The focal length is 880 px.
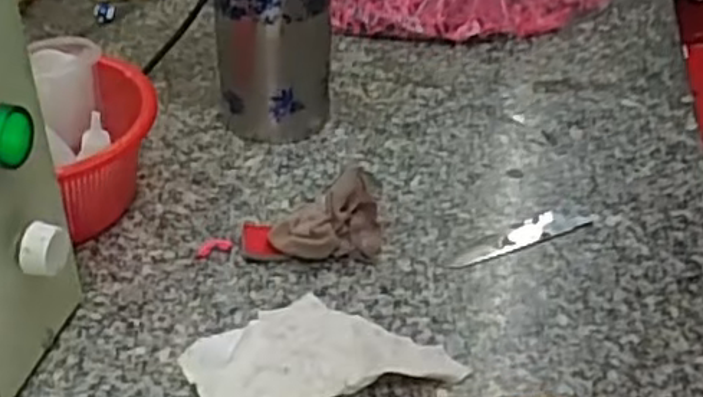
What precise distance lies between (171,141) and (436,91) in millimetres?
211

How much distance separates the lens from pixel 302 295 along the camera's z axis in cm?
50.5

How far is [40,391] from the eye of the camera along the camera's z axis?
0.44 metres

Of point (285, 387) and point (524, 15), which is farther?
point (524, 15)

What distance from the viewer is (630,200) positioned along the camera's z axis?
23.27 inches

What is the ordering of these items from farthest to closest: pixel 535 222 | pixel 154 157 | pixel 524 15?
pixel 524 15, pixel 154 157, pixel 535 222

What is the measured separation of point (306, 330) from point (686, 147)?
330 mm

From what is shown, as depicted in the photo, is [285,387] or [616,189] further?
[616,189]

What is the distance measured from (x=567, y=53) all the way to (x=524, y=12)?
0.06m

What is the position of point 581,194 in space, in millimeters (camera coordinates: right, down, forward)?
(154, -2, 597)

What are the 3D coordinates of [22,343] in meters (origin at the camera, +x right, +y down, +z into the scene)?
(-0.169, 0.074, 0.442)

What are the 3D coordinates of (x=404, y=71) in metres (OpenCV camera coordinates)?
(0.043, -0.104, 0.724)

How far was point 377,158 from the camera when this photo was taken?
61.9 cm

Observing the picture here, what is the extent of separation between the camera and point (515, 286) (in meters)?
0.52

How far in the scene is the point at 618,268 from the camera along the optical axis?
0.54 m

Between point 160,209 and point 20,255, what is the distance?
0.543ft

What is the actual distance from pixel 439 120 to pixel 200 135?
0.588ft

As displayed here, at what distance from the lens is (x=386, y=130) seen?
2.137 feet

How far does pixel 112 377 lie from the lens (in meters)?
0.45

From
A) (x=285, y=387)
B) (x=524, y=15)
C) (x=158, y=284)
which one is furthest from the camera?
(x=524, y=15)

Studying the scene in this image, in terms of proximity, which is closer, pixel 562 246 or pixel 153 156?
pixel 562 246

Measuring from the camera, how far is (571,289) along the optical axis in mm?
520

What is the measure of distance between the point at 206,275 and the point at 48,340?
10.1 centimetres
